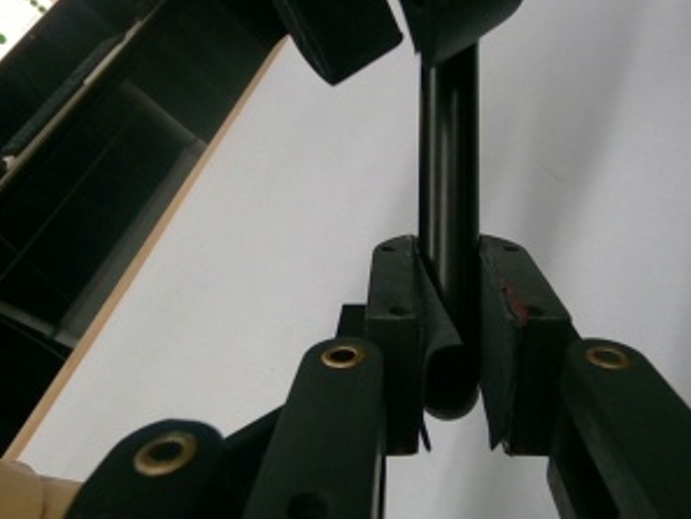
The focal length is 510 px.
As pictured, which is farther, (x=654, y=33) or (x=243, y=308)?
(x=243, y=308)

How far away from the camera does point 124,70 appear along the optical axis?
1.235 meters

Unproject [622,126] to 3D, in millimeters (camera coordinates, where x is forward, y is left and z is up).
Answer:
(187, -108, 52)

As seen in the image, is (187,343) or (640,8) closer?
(640,8)

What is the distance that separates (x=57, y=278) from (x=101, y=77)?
2.299ft

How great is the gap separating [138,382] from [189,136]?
63.80 inches

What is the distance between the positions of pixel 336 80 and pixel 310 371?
0.079m

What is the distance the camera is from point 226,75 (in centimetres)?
199.8

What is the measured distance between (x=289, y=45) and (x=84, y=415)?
0.400 m

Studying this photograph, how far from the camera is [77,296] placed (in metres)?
1.651

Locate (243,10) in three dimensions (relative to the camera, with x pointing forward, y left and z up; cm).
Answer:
(138.0, 27.2, 66.9)

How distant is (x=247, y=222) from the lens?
360mm

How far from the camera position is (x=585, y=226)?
17.2cm

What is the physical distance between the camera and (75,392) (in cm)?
38.6

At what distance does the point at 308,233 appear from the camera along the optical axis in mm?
295

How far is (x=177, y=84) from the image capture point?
183.9 cm

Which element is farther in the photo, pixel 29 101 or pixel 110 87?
pixel 29 101

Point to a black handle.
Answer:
(450, 185)
